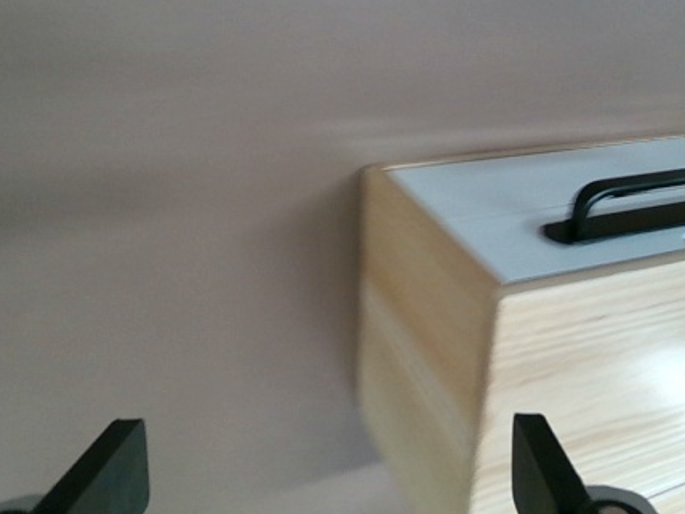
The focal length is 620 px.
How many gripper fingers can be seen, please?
There are two gripper fingers in view.

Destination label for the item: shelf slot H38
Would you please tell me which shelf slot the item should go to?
Slot H38

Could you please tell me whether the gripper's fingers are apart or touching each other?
Apart

My fingers need to get to the handle at x=671, y=178. Left or right, up or down, forward or back, by how much each? Give it in inches. Leave out the unit. Use signs: + is right and down and forward.
(8.3, -2.0, 10.1)

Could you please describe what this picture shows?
A pale wood-grain box with a light grey top panel and a black handle stands against a plain greyish-beige background, with two dark gripper fingers at the bottom edge.

